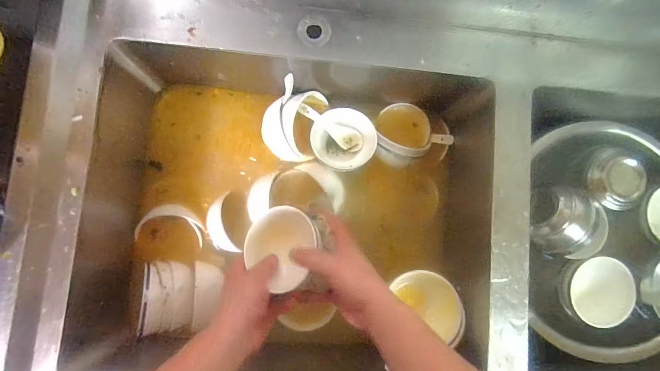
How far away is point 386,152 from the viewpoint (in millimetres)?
584

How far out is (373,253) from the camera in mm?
606

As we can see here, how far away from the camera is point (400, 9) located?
0.468 meters

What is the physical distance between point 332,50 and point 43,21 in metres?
0.354

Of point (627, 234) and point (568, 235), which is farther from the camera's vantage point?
point (627, 234)

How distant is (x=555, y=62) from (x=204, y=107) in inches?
21.46

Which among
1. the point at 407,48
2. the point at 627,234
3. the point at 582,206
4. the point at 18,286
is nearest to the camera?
the point at 18,286

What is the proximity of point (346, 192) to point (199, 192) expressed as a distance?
9.79 inches

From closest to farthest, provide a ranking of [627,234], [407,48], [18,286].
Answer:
1. [18,286]
2. [407,48]
3. [627,234]

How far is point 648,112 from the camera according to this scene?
569 mm

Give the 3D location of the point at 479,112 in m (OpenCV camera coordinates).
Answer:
(0.248, -0.120, 0.566)

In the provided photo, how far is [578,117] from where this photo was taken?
0.604 meters

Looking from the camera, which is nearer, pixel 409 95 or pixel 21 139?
pixel 21 139

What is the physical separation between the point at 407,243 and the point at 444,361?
0.920 feet

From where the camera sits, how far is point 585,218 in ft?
1.738

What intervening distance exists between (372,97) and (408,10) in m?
0.160

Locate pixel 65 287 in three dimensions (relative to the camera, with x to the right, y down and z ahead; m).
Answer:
(-0.307, 0.119, 0.397)

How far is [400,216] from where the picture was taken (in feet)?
1.991

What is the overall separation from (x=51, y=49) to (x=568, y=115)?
78.8 cm

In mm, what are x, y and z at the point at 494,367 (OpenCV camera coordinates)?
(205, 228, 427)

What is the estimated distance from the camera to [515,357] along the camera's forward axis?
1.416 ft

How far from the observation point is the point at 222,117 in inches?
23.12
